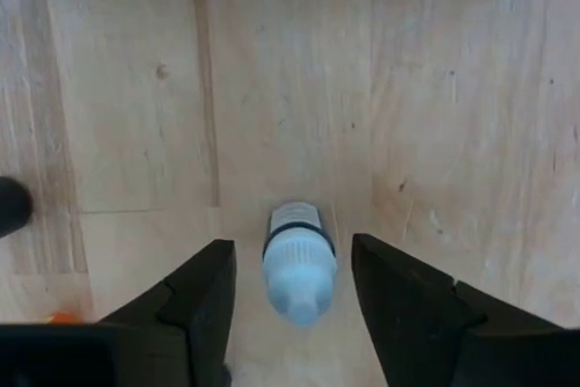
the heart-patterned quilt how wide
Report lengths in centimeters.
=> No heart-patterned quilt in view, so I can't say.
